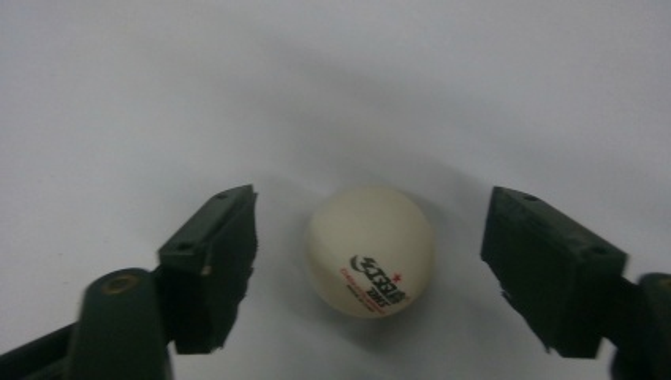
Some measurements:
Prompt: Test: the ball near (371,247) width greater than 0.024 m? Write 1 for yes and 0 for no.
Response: 1

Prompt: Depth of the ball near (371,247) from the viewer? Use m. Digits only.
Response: 0.090

